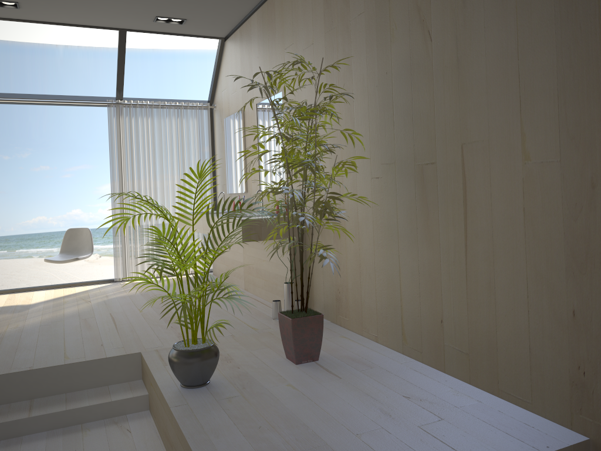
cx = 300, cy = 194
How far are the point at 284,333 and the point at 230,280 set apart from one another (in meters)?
2.78

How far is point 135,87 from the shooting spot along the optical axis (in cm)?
1584

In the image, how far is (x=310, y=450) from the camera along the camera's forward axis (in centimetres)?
194

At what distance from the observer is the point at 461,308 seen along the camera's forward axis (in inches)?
101

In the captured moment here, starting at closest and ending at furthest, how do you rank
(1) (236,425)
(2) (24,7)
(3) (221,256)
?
(1) (236,425), (2) (24,7), (3) (221,256)

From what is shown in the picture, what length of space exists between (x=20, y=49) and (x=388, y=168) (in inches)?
589

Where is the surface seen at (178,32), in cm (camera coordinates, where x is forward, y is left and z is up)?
(565, 133, 176)

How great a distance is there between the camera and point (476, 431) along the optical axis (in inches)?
80.2

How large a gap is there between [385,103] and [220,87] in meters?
3.51

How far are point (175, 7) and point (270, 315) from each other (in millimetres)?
2992

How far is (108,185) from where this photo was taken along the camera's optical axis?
15611 millimetres

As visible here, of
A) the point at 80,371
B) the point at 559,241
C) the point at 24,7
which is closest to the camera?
the point at 559,241

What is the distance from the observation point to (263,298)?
4.75 metres

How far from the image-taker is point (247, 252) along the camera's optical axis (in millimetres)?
5088

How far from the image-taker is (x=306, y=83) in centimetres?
405

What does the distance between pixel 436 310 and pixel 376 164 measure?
0.95m

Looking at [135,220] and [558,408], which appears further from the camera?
[135,220]

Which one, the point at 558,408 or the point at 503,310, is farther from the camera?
the point at 503,310

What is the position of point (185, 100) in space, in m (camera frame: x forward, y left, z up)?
(6.43, 1.42, 1.16)

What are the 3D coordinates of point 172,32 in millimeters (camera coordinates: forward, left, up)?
(5641, 1386, 1761)

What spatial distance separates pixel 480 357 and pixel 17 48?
52.2ft

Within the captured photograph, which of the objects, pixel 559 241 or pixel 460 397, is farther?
pixel 460 397

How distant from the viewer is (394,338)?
10.2 feet
